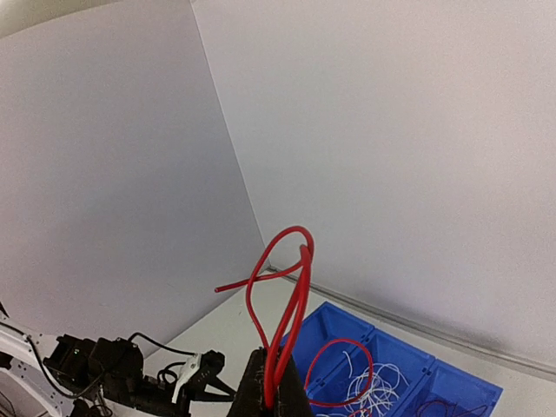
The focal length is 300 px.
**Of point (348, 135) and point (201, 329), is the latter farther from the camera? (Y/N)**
Y

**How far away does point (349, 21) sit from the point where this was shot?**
~46.6 cm

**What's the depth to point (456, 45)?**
~35.7 cm

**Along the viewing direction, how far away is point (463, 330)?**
~58.3 cm

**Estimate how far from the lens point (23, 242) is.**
~53.9 cm

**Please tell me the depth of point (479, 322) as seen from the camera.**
~53.8 cm

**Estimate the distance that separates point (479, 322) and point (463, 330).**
~5.7 cm

